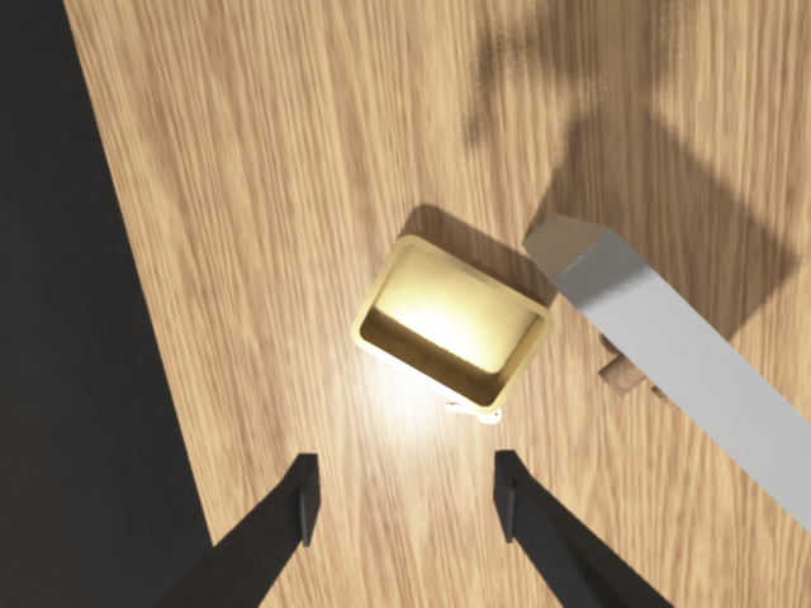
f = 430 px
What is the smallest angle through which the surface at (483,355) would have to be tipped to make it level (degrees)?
approx. 0°
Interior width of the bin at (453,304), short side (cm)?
approx. 9.7 centimeters
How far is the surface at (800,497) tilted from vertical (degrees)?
approx. 90°
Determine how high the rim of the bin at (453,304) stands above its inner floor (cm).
approx. 3.9 centimeters
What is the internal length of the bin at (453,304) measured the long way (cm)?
approx. 13.5 centimeters
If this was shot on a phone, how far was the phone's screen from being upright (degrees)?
approx. 73°
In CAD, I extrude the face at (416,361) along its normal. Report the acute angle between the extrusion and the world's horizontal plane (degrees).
approx. 1°
